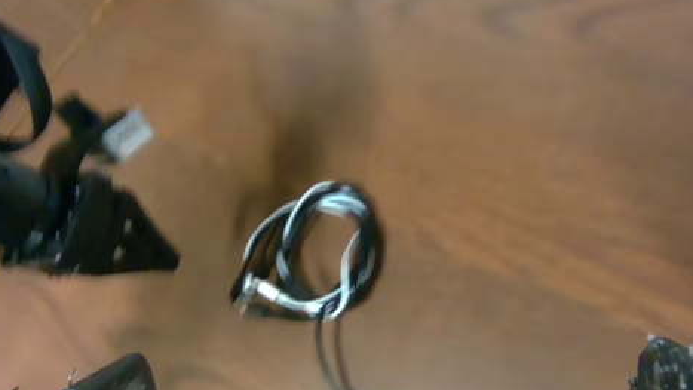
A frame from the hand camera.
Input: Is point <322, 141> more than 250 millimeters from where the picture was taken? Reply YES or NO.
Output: YES.
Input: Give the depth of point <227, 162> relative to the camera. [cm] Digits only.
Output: 56.3
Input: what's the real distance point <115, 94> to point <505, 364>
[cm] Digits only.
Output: 66.5
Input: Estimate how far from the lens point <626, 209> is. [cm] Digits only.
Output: 33.9
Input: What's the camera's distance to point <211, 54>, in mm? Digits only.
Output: 671
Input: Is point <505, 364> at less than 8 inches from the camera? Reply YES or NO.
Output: NO.
